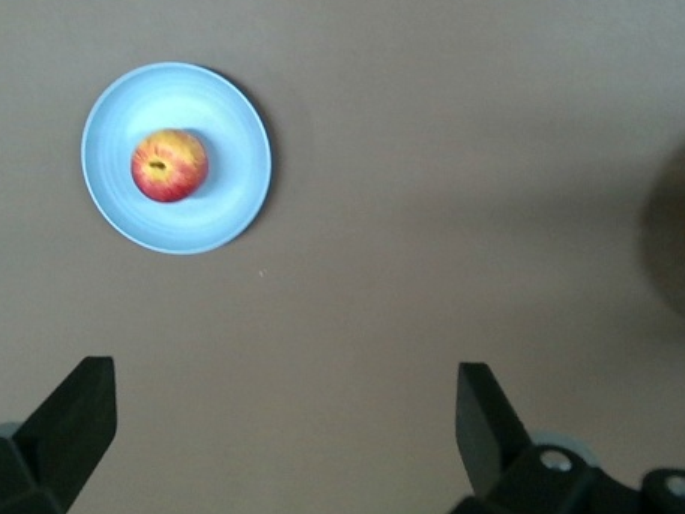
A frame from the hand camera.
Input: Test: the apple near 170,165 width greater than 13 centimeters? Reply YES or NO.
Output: NO
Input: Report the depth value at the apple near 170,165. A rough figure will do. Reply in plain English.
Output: From where the picture was taken, the apple near 170,165 is about 56 centimeters away.
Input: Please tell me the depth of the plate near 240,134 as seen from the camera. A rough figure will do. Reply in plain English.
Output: The distance between the lens and the plate near 240,134 is 60 centimeters.
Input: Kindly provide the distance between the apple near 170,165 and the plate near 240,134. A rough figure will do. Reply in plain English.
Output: Straight-line distance, the apple near 170,165 to the plate near 240,134: 8 centimeters.
